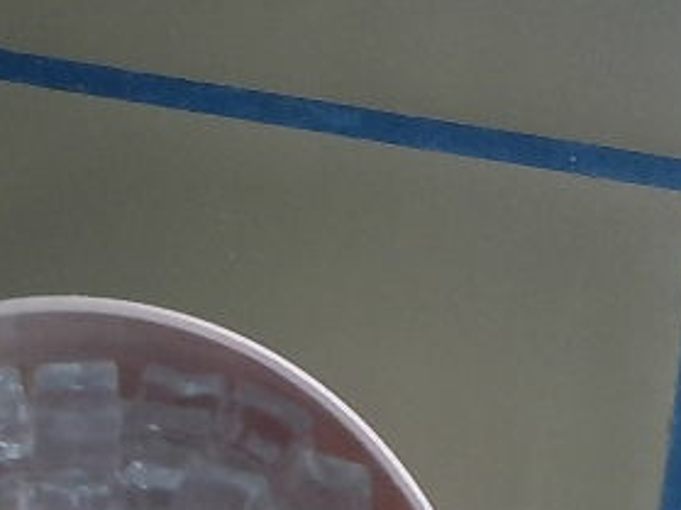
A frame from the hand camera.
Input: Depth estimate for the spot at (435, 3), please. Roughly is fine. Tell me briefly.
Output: 36 centimetres.
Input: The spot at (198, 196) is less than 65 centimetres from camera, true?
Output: Yep.
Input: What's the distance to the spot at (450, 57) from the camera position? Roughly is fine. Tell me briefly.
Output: 36 centimetres, roughly.
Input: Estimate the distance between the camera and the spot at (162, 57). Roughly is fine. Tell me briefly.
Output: Close to 37 centimetres.
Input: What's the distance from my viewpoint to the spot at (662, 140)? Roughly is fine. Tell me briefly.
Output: Depth: 35 centimetres.
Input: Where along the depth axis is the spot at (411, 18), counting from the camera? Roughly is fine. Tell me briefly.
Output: Estimated at 36 centimetres.
